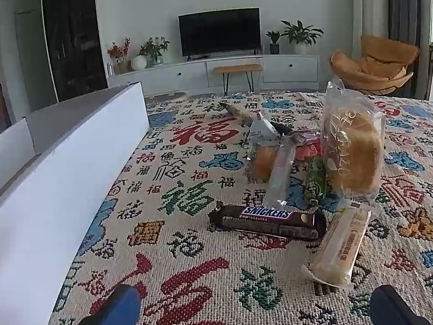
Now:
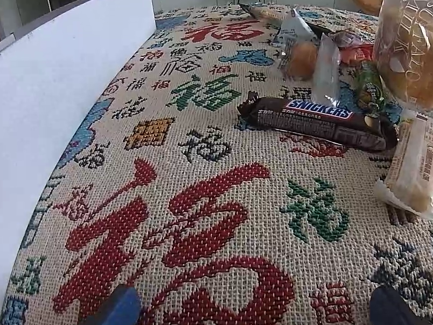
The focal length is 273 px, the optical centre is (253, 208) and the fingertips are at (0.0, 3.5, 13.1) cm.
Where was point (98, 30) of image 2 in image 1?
[102, 141]
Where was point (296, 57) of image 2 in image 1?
[258, 163]
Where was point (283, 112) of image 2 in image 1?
[240, 217]
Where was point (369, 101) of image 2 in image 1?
[310, 198]
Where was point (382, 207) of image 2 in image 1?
[310, 284]
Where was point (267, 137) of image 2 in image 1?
[229, 236]
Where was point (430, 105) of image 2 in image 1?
[365, 191]
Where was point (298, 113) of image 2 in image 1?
[250, 217]
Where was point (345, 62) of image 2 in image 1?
[300, 159]
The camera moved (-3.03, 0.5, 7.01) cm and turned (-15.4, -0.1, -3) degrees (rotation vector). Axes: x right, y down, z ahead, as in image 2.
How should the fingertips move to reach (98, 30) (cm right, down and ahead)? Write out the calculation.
In image 1: (102, 141)
Lens distortion: too large to triangulate
Depth ≈ 19.5 cm
Right of the camera ≈ -15.4 cm
Down from the camera ≈ -17.8 cm
Offset = (right, down, depth) - fingertips = (-15.4, -17.8, 19.5) - (0.0, 3.5, 13.1) = (-15.4, -21.3, 6.4) cm
Between the fingers? no
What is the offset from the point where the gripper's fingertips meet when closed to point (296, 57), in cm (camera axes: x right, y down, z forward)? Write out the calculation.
In image 1: (258, 163)
Lens distortion: too large to triangulate
Depth ≈ 23.2 cm
Right of the camera ≈ 4.1 cm
Down from the camera ≈ -14.5 cm
Offset = (right, down, depth) - fingertips = (4.1, -14.5, 23.2) - (0.0, 3.5, 13.1) = (4.1, -18.0, 10.1) cm
Between the fingers? no
